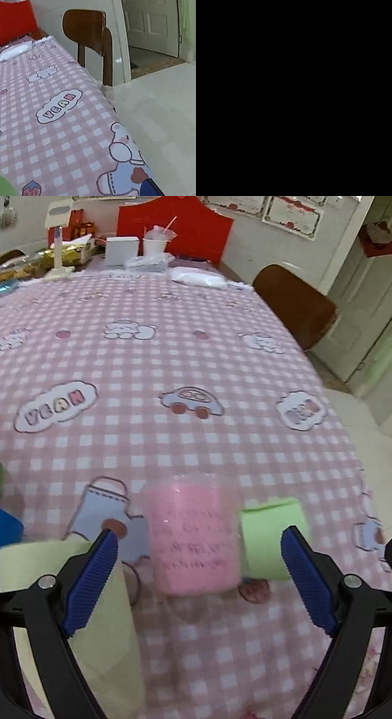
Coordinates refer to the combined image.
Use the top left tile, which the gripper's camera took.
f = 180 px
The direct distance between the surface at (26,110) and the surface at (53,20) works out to 3 ft.
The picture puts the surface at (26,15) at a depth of 3 ft.
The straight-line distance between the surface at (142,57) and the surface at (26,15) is 5 ft.
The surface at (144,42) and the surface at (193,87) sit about 3 ft from each other.
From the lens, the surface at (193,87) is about 5 ft away.
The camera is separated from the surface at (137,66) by 6 ft.
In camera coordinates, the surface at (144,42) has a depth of 7 ft.
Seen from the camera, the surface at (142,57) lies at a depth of 7 ft.
